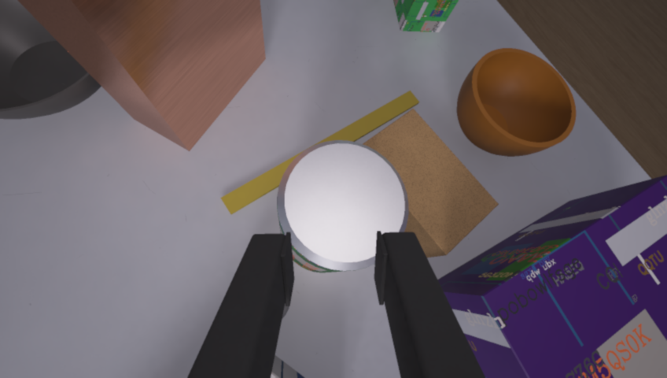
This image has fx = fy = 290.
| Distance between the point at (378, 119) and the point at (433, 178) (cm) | 9.0 |
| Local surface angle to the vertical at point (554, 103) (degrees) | 6 |
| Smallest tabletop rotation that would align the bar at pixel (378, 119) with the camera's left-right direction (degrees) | 35 |
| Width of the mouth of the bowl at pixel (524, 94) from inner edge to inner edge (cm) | 9.7 |
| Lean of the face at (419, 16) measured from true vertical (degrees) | 0 |
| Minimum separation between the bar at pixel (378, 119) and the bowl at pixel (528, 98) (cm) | 3.8 |
